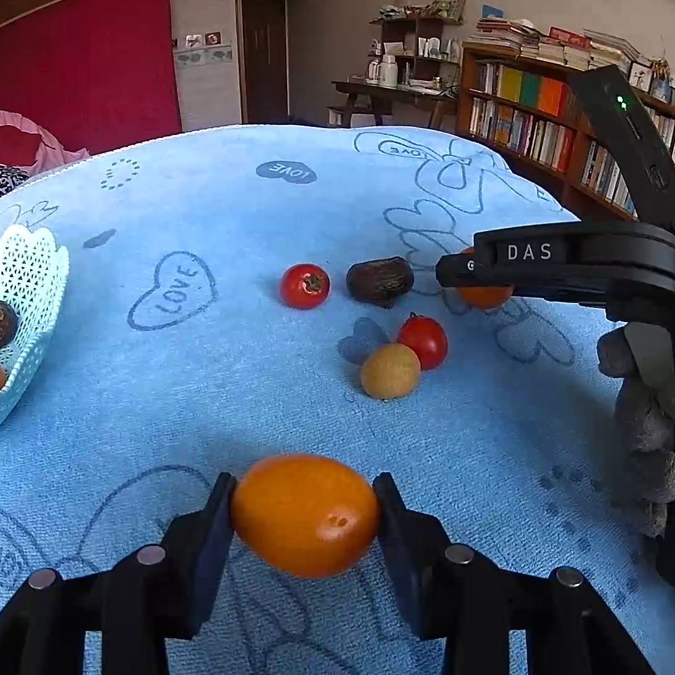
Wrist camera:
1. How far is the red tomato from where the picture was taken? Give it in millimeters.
208
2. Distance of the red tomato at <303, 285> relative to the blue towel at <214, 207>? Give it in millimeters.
171
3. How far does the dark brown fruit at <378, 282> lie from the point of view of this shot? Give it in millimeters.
210
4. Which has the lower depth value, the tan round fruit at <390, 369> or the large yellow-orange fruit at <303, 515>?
large yellow-orange fruit
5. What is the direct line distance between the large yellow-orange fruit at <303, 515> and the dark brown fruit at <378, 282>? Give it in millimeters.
152
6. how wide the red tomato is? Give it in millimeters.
29
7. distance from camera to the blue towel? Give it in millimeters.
313
